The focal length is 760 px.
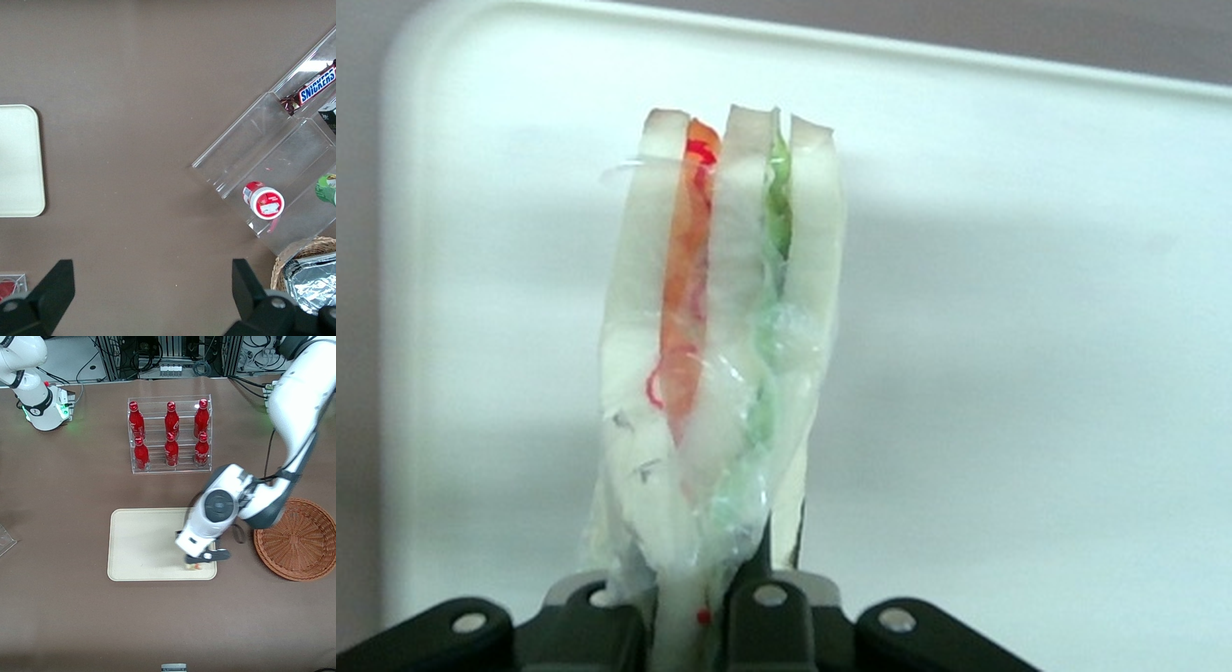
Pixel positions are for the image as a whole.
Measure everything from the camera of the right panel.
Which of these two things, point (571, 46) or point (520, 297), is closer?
point (571, 46)

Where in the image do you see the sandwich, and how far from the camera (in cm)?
(710, 373), 12.8 cm

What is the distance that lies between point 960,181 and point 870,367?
7.2 cm

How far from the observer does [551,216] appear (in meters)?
0.244

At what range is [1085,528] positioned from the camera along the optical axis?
305 mm

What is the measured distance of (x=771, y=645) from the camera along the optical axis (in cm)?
10.5

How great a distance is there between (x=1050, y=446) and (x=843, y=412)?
0.271 ft

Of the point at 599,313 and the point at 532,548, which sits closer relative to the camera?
the point at 599,313

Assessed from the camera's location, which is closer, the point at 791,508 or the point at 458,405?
the point at 791,508

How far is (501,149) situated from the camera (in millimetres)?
236

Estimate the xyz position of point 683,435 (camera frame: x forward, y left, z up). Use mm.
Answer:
(126, 17, -16)

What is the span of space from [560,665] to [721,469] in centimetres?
3.9

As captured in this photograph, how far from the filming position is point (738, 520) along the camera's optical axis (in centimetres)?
12.6

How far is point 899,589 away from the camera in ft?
0.991

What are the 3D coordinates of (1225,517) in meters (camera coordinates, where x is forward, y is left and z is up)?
(0.313, -0.177, -0.073)

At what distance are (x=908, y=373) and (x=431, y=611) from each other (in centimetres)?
19.3

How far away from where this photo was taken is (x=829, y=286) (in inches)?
5.26

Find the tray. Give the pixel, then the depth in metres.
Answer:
(1074, 402), 0.289 metres

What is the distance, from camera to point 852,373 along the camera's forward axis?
0.897 feet
